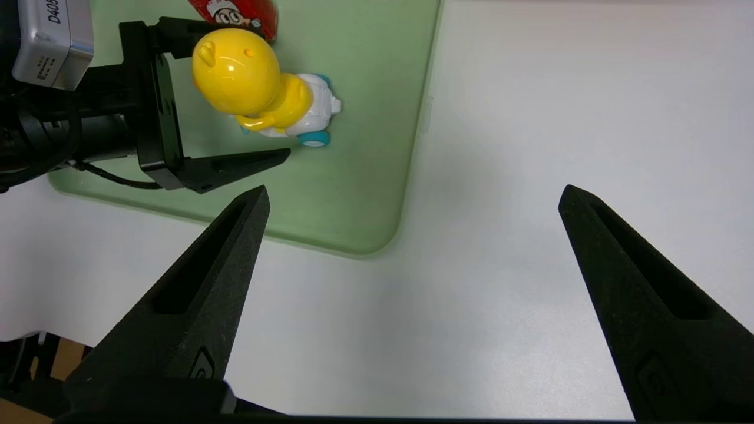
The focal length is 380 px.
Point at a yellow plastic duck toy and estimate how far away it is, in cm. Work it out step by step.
Position in the image: (284, 105)
Edges: (195, 48), (326, 128)
Apparent span = √((326 - 195)² + (128 - 48)²) = 153 px
True span ≈ 11.2 cm
Distance = focal length · true span / apparent span = 380 · 11.2 / 153 = 27.8 cm
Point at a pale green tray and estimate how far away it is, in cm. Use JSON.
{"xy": [360, 42], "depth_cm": 33.1}
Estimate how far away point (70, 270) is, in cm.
38.8
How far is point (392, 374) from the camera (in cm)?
30.1
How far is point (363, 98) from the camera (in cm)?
32.6
